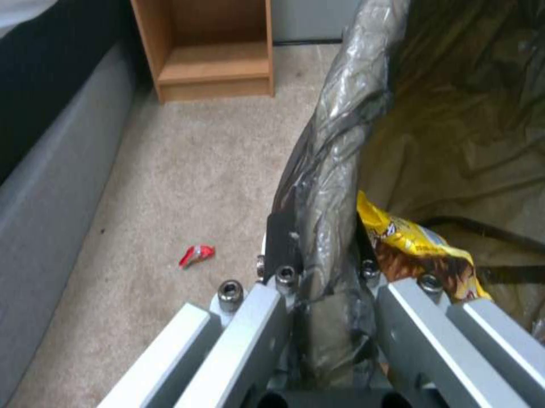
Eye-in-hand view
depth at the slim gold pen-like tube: No slim gold pen-like tube visible.
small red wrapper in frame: Y.
